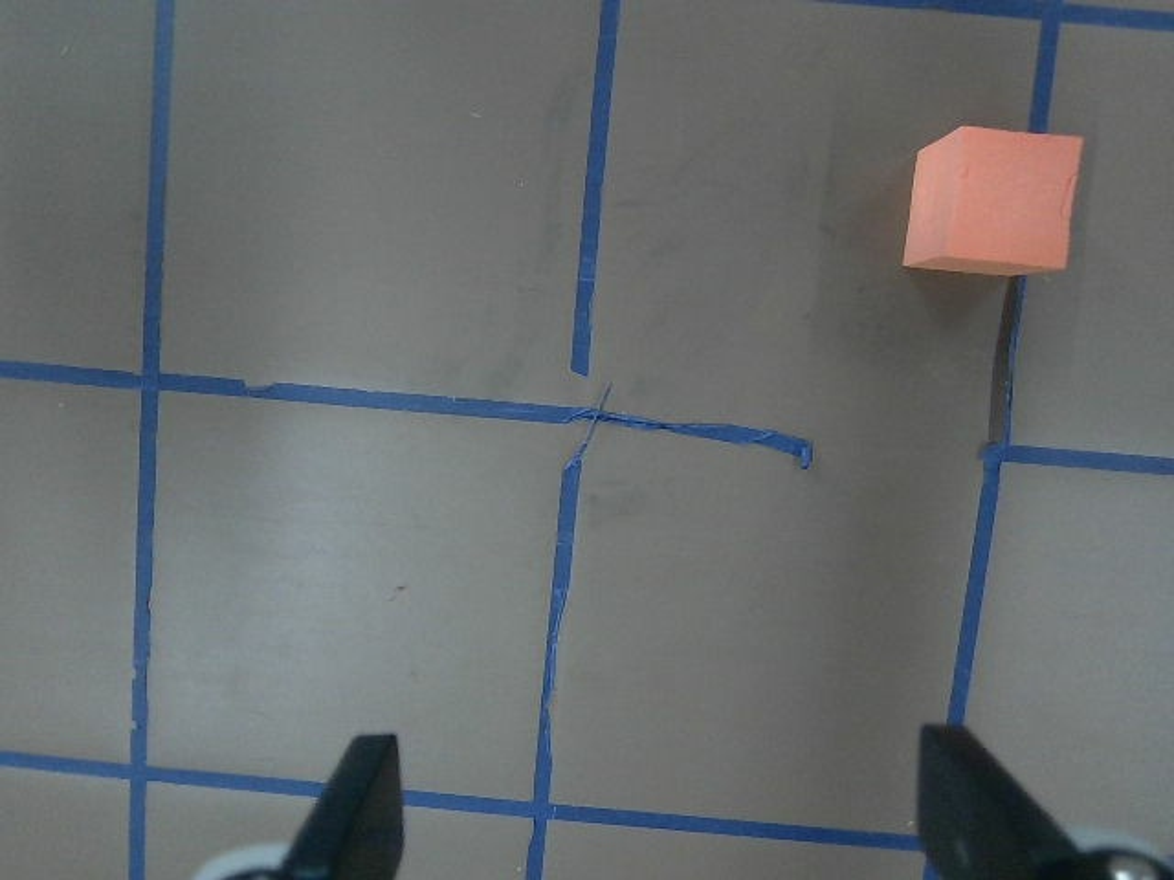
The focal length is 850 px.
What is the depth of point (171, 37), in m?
0.46
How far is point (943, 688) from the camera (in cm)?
49.7
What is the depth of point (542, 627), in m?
0.50
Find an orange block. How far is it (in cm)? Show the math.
Pixel: (993, 191)
Edges: (913, 194), (1070, 209)
Size in pixels = √((1070 - 913)² + (209 - 194)²) = 158 px
Physical size ≈ 7.6 cm
Depth = focal length × physical size / size in pixels = 850 × 7.6 / 158 = 40.9 cm
